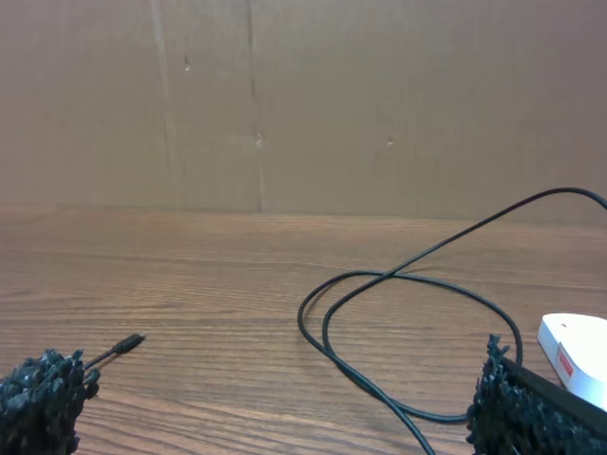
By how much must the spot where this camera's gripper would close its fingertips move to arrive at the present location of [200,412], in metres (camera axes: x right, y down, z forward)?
(-0.074, 0.108, 0.215)

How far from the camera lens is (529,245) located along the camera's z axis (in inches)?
21.25

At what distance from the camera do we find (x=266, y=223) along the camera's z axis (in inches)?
24.53

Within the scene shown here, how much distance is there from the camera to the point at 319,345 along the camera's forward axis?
1.215ft

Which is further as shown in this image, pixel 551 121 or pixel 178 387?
pixel 551 121

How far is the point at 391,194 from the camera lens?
2.036 ft

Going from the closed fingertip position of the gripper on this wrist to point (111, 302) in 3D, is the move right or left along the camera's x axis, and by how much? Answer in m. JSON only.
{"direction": "left", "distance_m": 0.207}

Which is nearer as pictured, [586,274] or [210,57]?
[586,274]

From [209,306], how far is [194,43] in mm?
381

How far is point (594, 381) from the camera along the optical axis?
27.3cm

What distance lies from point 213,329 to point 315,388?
124 millimetres

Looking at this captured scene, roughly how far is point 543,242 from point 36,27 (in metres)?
0.79

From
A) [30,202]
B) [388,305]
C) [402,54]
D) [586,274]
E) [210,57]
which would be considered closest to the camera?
[388,305]

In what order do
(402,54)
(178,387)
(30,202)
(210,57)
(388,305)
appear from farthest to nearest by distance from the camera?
1. (30,202)
2. (210,57)
3. (402,54)
4. (388,305)
5. (178,387)

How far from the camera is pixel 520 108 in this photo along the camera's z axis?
55.1 centimetres

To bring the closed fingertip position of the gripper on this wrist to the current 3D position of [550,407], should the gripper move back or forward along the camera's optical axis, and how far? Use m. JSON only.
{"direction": "back", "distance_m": 0.022}

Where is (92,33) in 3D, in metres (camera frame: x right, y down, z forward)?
(-0.315, -0.291, 0.592)

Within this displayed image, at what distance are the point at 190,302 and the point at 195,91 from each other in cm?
33.1

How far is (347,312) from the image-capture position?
1.377 feet

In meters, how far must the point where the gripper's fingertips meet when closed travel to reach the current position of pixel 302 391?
0.25

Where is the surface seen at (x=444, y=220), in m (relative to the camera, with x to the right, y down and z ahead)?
(0.206, -0.010, 0.614)

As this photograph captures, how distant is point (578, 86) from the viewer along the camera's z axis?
1.743 ft

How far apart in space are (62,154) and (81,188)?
65mm

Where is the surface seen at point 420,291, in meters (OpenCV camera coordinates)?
(0.126, 0.069, 0.453)

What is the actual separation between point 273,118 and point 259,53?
90mm

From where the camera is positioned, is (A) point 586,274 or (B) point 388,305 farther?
(A) point 586,274

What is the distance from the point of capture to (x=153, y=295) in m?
0.46
